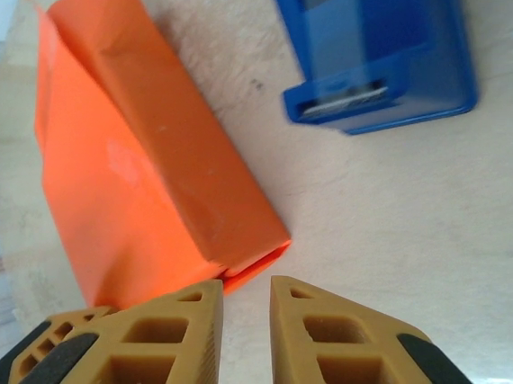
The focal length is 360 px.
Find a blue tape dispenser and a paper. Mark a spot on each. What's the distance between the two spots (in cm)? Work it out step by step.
Blue tape dispenser: at (373, 33), depth ≈ 12.4 cm
Paper: at (139, 159), depth ≈ 19.4 cm
Offset in the image plane ≈ 11.2 cm
Depth offset = 19.4 − 12.4 = 7.0 cm
Distance = √(offset in the image plane² + depth offset²) = √(11.2² + 7.0²) = 13.2 cm
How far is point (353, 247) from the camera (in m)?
0.193
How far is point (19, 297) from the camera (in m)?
0.665
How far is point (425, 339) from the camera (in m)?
0.063
